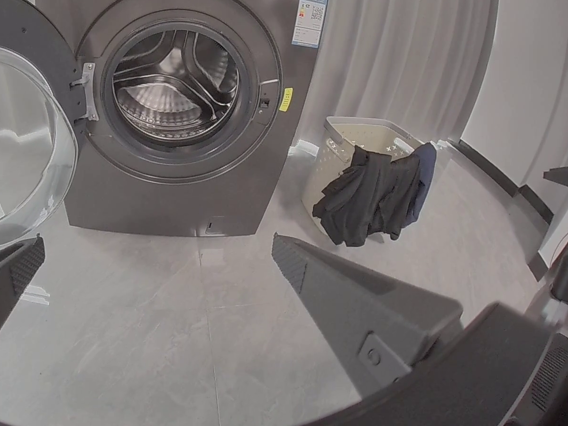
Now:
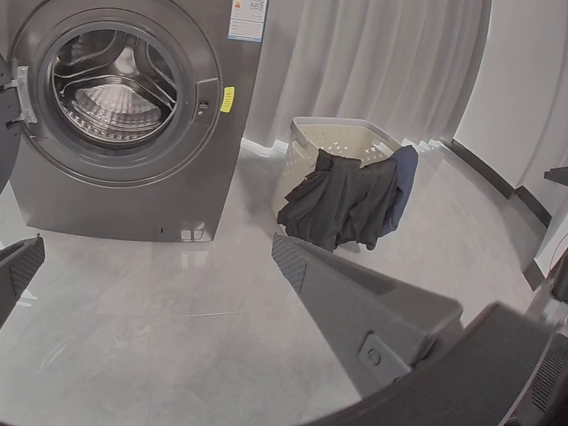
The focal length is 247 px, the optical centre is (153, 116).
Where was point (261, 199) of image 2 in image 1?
[291, 196]
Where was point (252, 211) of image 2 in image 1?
[286, 206]
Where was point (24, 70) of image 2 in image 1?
[91, 67]
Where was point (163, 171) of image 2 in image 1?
[220, 167]
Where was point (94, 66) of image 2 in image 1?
[137, 65]
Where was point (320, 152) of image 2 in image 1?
[356, 149]
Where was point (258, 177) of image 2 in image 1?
[287, 175]
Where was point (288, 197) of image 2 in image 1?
[324, 190]
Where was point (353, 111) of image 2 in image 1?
[371, 111]
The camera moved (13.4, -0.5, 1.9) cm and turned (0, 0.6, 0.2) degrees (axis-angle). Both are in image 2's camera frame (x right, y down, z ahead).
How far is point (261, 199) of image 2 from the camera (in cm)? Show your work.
In image 1: (291, 196)
Lens distortion: too large to triangulate
Depth ≈ 87.1 cm
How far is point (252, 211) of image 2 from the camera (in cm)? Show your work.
In image 1: (286, 206)
Lens distortion: too large to triangulate
Depth ≈ 82.3 cm
